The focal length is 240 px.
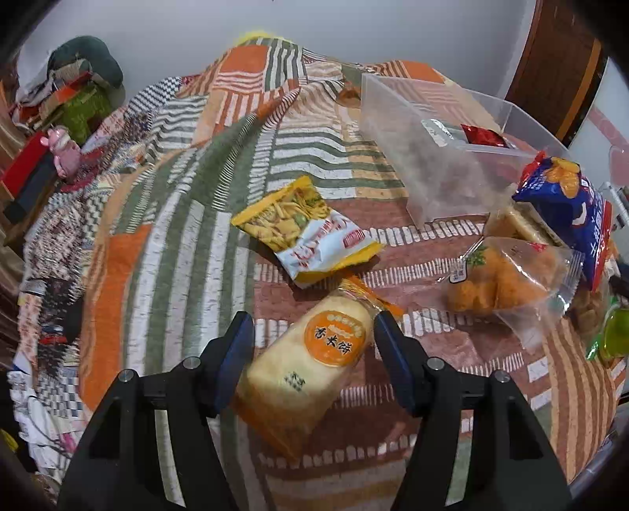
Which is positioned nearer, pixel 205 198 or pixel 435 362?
pixel 435 362

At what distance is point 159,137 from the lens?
0.326 meters

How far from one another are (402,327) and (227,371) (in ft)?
0.344

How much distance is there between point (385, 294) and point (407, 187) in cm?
9.2

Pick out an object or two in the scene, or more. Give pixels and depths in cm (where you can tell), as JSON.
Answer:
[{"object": "pink toy", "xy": [63, 151]}, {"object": "red packet", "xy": [483, 135], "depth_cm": 22.0}, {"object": "yellow-and-white snack bag", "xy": [310, 230], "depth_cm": 14.5}, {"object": "wooden door", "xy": [558, 66]}, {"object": "clear plastic bin", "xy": [444, 145]}, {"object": "blue chip bag", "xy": [566, 204]}]

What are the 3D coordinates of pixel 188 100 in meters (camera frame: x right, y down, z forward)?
(-0.263, -0.318, 0.375)

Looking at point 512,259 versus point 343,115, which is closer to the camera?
point 512,259

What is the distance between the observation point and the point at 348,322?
0.114 metres

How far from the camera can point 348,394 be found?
4.59 inches

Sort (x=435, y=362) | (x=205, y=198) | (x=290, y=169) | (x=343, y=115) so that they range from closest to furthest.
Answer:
(x=435, y=362) → (x=205, y=198) → (x=290, y=169) → (x=343, y=115)

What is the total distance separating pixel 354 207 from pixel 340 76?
396 millimetres

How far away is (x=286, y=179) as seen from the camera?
195 mm

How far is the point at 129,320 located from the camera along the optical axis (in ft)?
0.367

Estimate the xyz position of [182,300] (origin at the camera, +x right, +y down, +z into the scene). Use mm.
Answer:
(-85, 29, 138)

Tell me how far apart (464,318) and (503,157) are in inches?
4.52

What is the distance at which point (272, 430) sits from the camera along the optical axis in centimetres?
8.1

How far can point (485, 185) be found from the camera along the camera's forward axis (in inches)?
5.79

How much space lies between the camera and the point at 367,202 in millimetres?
195
